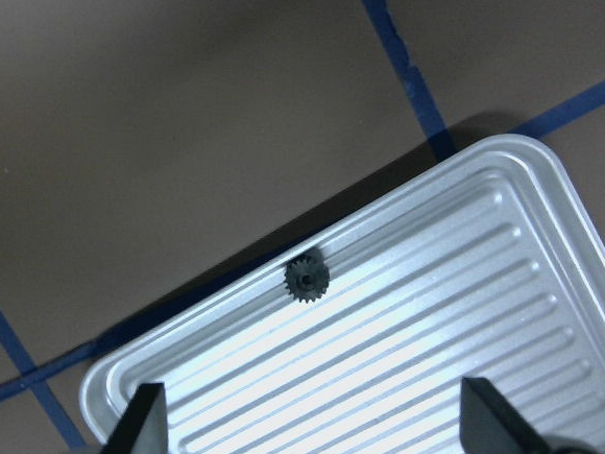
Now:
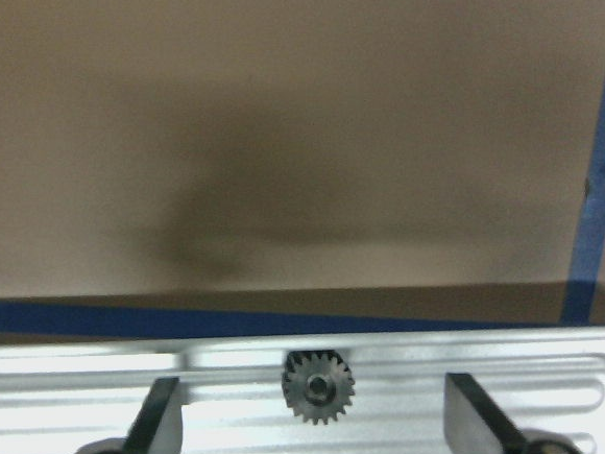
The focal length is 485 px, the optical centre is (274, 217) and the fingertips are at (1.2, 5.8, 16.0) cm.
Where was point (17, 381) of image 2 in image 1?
[152, 361]
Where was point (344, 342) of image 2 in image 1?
[312, 244]
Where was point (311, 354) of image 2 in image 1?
[293, 264]
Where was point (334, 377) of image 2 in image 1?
[311, 270]
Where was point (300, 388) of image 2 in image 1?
[295, 286]
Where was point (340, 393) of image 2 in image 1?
[319, 279]
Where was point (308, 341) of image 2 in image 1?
[293, 253]
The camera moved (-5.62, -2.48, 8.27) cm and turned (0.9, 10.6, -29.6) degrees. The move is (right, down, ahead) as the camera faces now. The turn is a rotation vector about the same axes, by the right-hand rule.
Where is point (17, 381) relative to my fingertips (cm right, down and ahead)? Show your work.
Match in image 1: (152, 361)
Lens distortion: small
Without the rotation = (152, 361) rotated by (-0.9, -10.6, 29.6) degrees = (-10, 271)
Parallax in y = 271 - 381 = -110 px
Pixels from centre = 271 - 217 = 54 px
Depth = (focal length * move down - pixels from centre * move ahead) / parallax = (485 * (-2.48) - 54 * 8.27) / (-110) = (-1202.8 - 446.58) / (-110) = -1649.38 / (-110) = 15.0 cm
Right of the camera = (x - centre x) * depth / focal length = (17 - 274) * 15.0 / 485 = -7.9 cm
Down from the camera = (y - centre y) * depth / focal length = (381 - 217) * 15.0 / 485 = 5.1 cm
From the fingertips = (right, down, depth) - fingertips = (-7.9, 5.1, 15.0) - (1.2, 5.8, 16.0) = (-9.1, -0.7, -1.0) cm
Between the fingers? no
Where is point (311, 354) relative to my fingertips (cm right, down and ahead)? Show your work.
Match in image 1: (293, 264)
Lens distortion: small
Without the rotation = (293, 264) rotated by (-0.9, -10.6, 29.6) degrees = (178, 252)
Parallax in x = 178 - 311 = -133 px
Pixels from centre = 178 - 274 = -96 px
Depth = (focal length * move right - pixels from centre * move ahead) / parallax = (485 * (-5.62) - (-96) * 8.27) / (-133) = (-2725.7 - (-793.92)) / (-133) = -1931.78 / (-133) = 14.5 cm
Right of the camera = (x - centre x) * depth / focal length = (311 - 274) * 14.5 / 485 = 1.1 cm
Down from the camera = (y - centre y) * depth / focal length = (354 - 217) * 14.5 / 485 = 4.1 cm
From the fingertips = (right, down, depth) - fingertips = (1.1, 4.1, 14.5) - (1.2, 5.8, 16.0) = (-0.1, -1.7, -1.5) cm
Between the fingers? maybe
